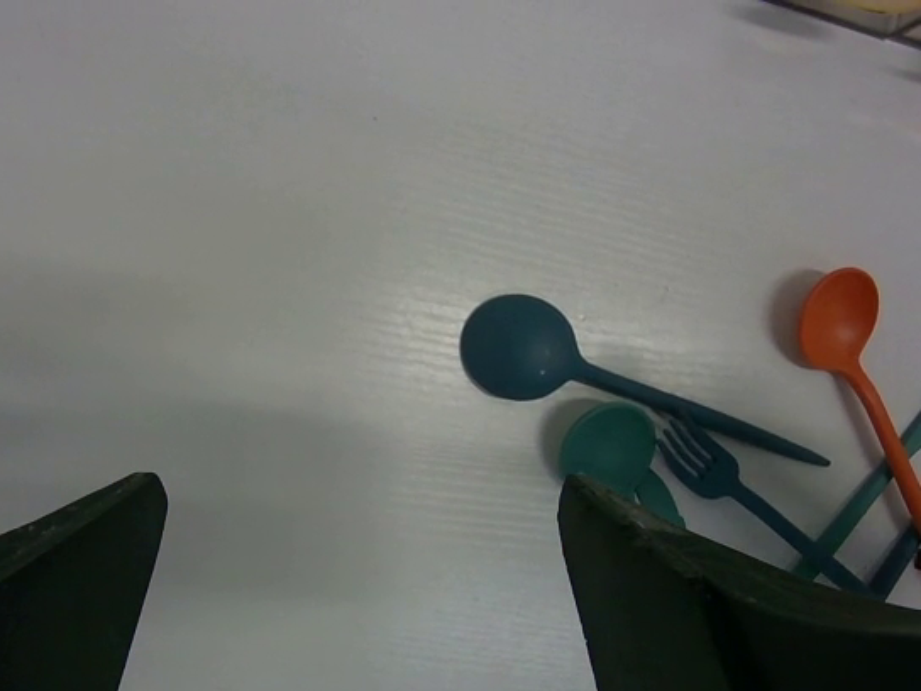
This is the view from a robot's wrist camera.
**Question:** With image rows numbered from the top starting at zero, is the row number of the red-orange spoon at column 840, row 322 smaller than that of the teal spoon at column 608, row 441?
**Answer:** yes

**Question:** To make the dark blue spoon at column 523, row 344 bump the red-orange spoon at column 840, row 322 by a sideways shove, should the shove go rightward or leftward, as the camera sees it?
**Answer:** rightward

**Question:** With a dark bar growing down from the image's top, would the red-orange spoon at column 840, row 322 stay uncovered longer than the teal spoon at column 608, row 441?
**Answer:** no

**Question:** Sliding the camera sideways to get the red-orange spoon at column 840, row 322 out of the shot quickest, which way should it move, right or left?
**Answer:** left

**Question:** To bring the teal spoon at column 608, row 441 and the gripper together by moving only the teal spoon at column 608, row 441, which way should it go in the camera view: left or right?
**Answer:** left

